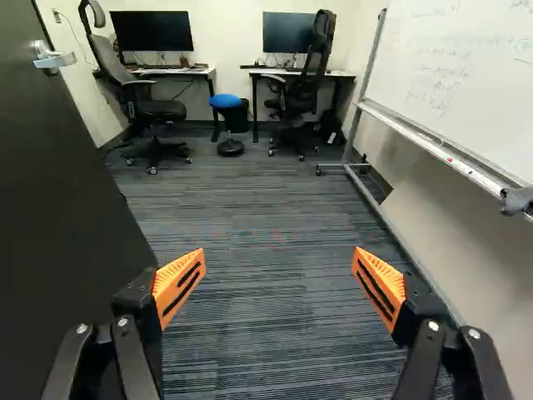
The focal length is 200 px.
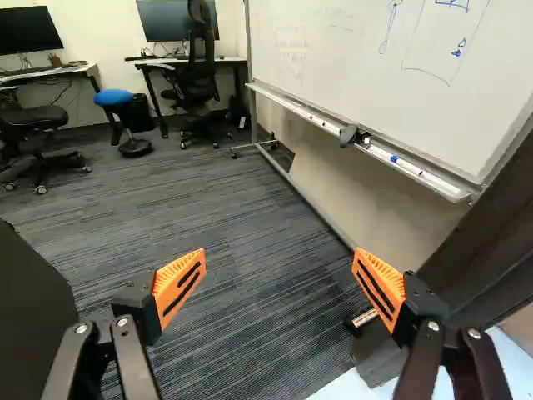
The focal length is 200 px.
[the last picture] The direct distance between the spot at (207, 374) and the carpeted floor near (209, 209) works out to 1.02 m.
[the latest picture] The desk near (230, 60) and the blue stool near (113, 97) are 1.40 m apart.
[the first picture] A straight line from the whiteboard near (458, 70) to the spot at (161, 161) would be 2.45 m long.
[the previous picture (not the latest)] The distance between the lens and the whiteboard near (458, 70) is 0.83 m.
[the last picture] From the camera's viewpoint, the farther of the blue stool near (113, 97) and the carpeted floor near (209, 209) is the blue stool.
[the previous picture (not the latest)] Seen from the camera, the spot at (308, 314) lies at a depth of 1.00 m.
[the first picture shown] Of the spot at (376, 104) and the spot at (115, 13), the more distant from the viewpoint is the spot at (115, 13).
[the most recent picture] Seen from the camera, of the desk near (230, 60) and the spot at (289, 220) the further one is the desk near (230, 60).
